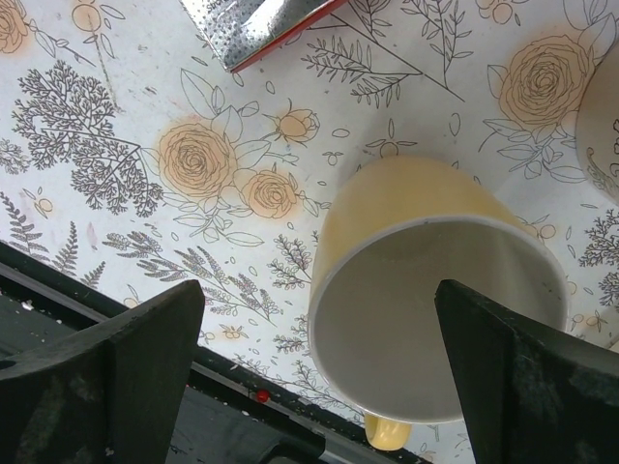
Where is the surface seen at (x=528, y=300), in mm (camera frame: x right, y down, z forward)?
(78, 24, 146)

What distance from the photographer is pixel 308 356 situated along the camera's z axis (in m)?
0.268

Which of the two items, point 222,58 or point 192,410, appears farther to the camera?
point 192,410

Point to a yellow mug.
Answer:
[430, 330]

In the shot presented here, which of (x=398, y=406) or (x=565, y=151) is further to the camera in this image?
(x=565, y=151)

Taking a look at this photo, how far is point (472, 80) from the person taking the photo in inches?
7.49

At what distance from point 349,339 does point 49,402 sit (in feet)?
0.345

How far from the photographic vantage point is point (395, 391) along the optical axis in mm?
148

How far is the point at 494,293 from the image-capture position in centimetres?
17.1

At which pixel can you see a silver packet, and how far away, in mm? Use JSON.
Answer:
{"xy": [256, 23], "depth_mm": 148}

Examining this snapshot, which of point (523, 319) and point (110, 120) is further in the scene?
point (110, 120)

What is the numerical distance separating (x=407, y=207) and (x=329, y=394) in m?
0.197

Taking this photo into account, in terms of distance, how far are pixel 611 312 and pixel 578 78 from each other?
141mm

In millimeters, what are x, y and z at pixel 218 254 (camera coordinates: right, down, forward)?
(-52, 13, 239)

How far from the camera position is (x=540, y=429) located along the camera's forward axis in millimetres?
78

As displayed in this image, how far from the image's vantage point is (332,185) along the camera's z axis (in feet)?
0.711

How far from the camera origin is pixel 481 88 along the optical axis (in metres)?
0.192

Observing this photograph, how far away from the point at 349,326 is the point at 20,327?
230mm

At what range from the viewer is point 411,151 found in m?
0.206
